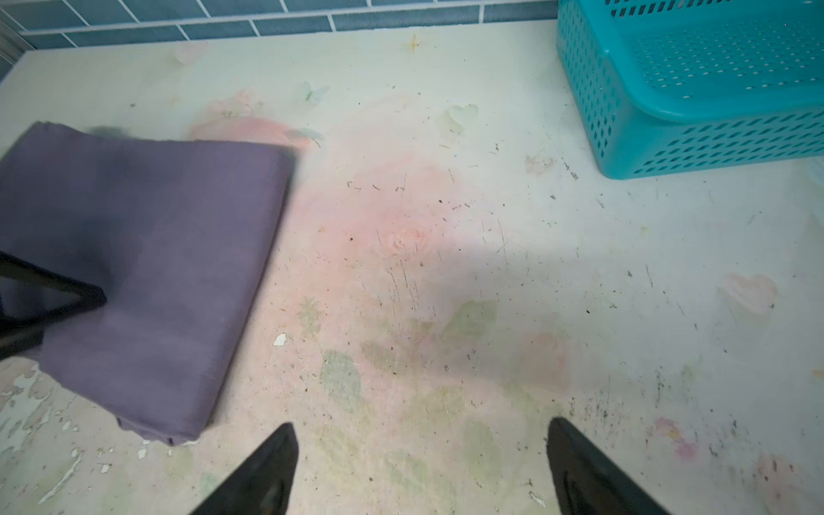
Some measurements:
The forward distance from the fingertips along the gripper's axis to the teal basket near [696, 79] is 301 mm.
As shown by the wrist cam, the gripper reaches the teal basket in aim by moving up.
From the hand's current position, the teal basket is to the right.
